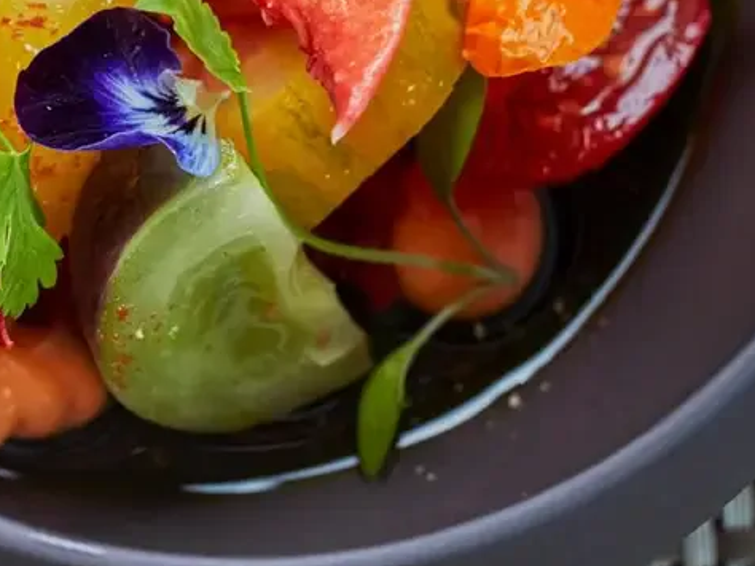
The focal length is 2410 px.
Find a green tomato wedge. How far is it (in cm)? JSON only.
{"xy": [204, 297], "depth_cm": 23.1}
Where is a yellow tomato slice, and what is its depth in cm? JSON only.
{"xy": [411, 69], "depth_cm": 23.1}
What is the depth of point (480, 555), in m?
0.217
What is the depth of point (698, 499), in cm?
21.7
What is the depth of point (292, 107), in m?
0.230
